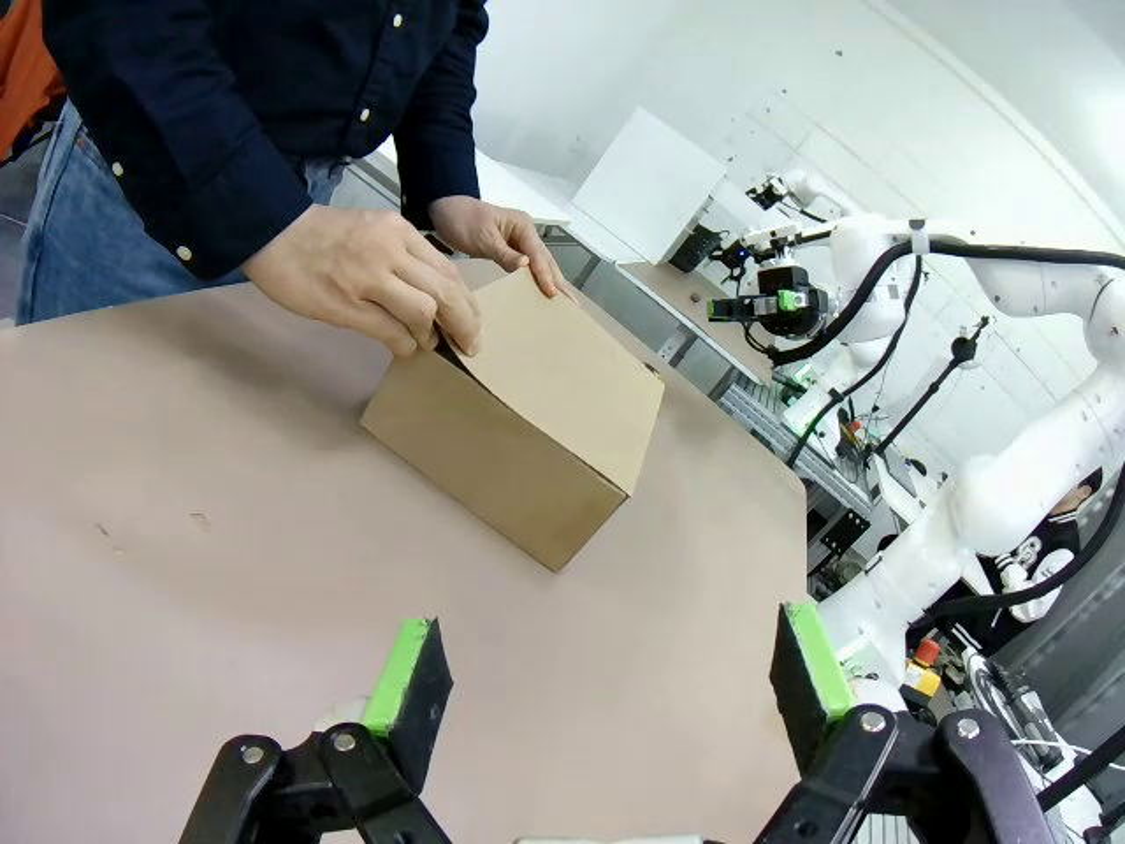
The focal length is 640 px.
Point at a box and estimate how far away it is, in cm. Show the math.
Pixel: (529, 429)
Endpoints: (445, 347), (631, 491)
Span in the image = √((631 − 445)² + (491 − 347)²) = 235 px
Real span ≈ 15.4 cm
Depth = focal length × real span / span in the image = 640 × 15.4 / 235 = 41.9 cm
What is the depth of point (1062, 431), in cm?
60.1
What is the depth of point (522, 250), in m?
0.624
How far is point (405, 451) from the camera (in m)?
0.440
